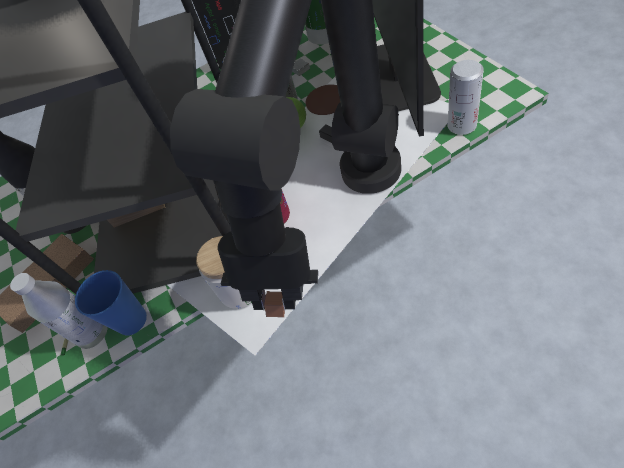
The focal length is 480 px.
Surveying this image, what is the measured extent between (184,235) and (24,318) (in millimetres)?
324

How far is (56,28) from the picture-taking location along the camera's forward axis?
1.909 feet

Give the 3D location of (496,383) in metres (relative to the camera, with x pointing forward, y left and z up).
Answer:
(1.245, -0.469, -0.381)

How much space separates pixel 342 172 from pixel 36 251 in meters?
0.525

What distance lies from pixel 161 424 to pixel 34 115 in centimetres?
179.7

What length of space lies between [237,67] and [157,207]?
22.40 inches

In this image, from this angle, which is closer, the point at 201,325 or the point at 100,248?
the point at 100,248

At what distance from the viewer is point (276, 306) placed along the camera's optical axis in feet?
1.920

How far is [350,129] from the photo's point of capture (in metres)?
0.788

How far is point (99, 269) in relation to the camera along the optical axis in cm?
88.3

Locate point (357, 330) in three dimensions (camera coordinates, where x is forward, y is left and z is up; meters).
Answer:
(1.392, -0.131, -0.279)

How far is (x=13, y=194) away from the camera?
3.548 feet

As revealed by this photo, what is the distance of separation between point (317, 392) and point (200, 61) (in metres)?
1.715

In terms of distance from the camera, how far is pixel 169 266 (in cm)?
85.6

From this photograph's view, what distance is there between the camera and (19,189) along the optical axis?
33.73 inches

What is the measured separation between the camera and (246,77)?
42.1 cm

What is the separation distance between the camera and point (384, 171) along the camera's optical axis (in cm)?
85.9

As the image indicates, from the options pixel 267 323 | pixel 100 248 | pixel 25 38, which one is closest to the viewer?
pixel 25 38

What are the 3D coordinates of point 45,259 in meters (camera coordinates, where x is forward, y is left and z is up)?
(0.730, 0.417, -0.040)

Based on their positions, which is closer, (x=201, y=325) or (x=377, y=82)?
(x=377, y=82)

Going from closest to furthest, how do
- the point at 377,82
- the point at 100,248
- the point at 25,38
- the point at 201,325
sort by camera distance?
the point at 25,38 → the point at 377,82 → the point at 100,248 → the point at 201,325

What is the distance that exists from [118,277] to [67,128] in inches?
11.10
